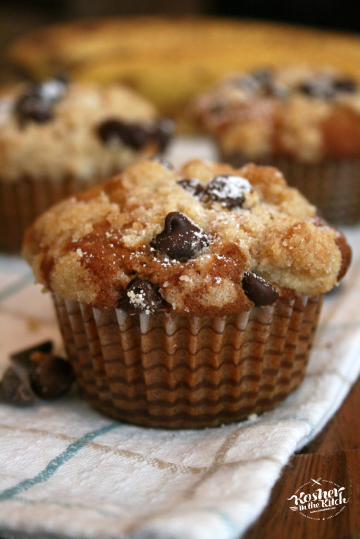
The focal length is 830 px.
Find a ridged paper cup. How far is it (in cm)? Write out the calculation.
Location: (188, 361)
Opposite edges: (72, 363), (308, 357)
Apparent span = √((308 − 72)² + (363 − 357)²) = 236 px
True span ≈ 5.9 cm
Distance = focal length × true span ÷ apparent span = 830 × 5.9 ÷ 236 = 20.8 cm
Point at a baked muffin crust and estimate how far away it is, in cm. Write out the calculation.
Location: (212, 235)
Opposite edges: (26, 243), (344, 243)
Apparent span = 344 − 26 = 318 px
True span ≈ 7.7 cm
Distance = focal length × true span ÷ apparent span = 830 × 7.7 ÷ 318 = 20.1 cm
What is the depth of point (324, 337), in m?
0.244
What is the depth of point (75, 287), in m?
0.197
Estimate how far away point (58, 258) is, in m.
0.202
